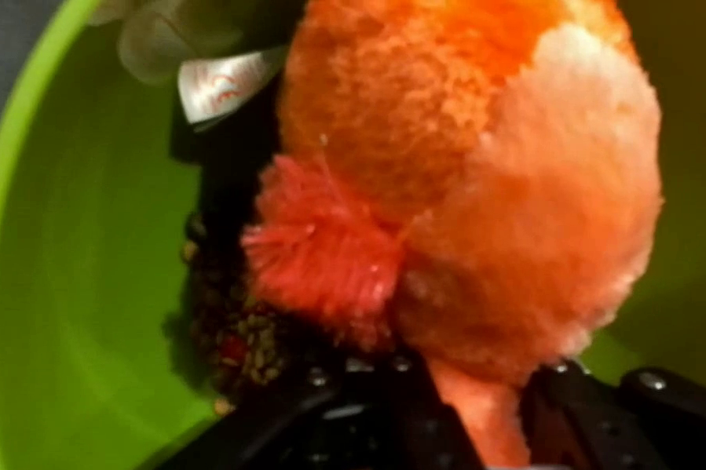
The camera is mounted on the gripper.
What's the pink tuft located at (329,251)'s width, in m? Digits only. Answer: 0.032
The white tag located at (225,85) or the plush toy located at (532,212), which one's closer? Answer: plush toy
